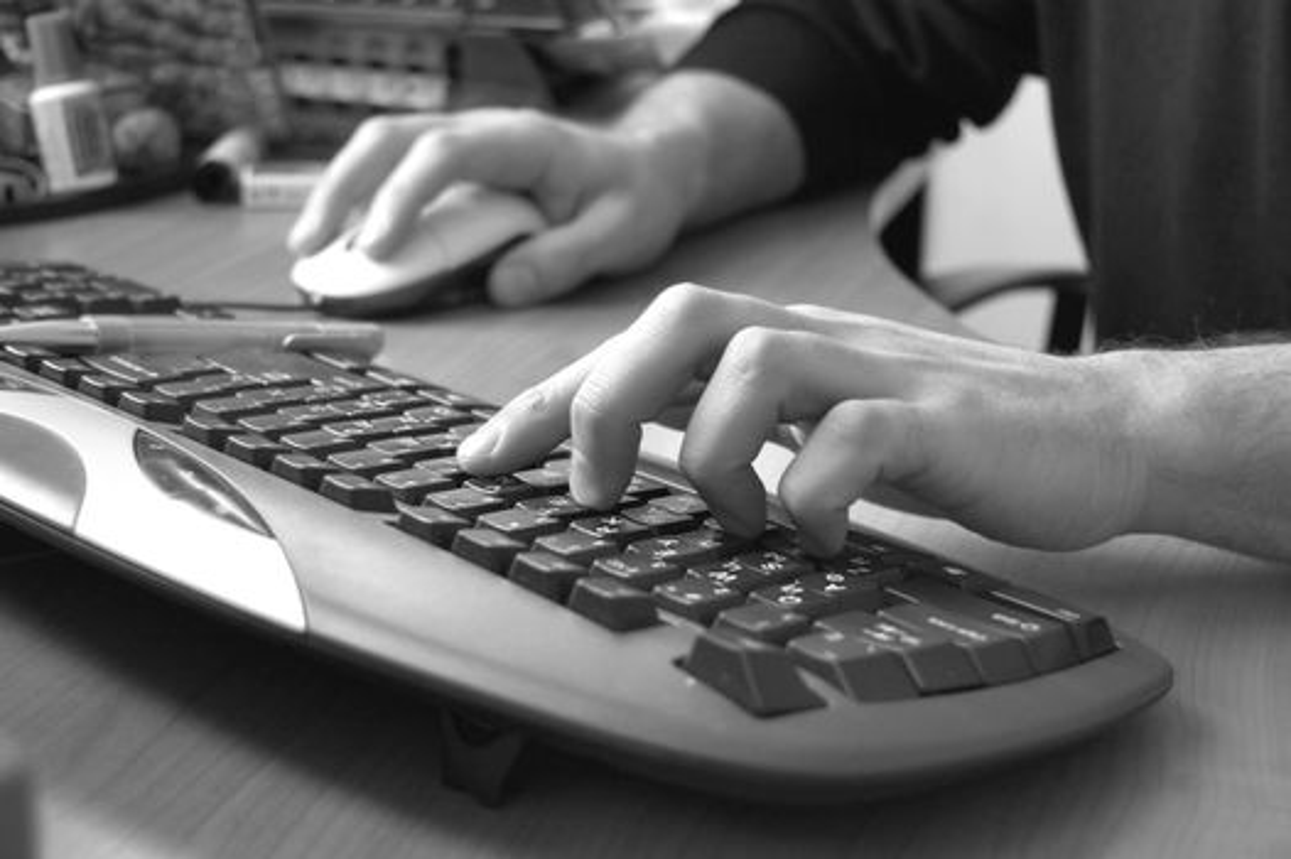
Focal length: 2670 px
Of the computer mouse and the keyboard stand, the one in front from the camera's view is the keyboard stand.
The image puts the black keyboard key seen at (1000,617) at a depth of 63.0 cm.
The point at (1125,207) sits 118.6 cm from the camera.
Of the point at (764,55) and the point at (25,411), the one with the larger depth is the point at (764,55).
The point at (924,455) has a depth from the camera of 68.3 cm.
